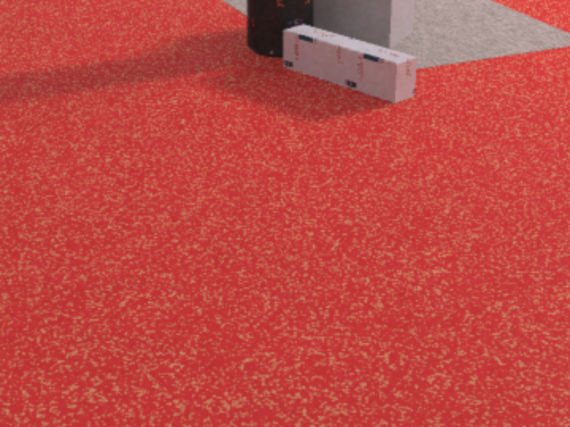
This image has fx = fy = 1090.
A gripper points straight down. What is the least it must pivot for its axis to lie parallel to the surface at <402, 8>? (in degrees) 0
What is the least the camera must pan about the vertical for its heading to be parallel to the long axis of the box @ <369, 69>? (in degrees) 45
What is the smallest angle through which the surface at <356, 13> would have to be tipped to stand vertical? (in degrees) 0
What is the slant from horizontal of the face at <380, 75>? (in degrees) 90
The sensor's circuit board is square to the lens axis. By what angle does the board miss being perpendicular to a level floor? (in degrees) 26
